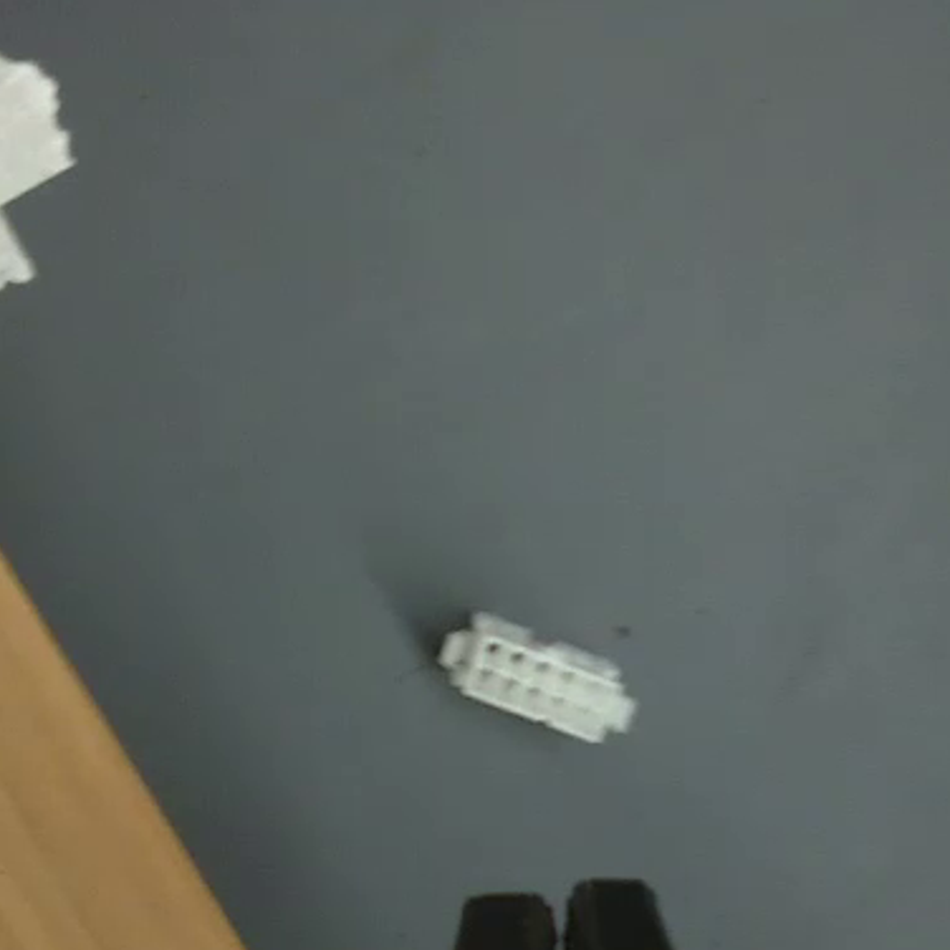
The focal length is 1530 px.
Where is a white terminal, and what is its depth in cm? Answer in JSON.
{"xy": [539, 678], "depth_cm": 24.0}
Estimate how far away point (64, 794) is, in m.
0.259
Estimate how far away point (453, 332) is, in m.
0.256
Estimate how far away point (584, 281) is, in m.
0.256
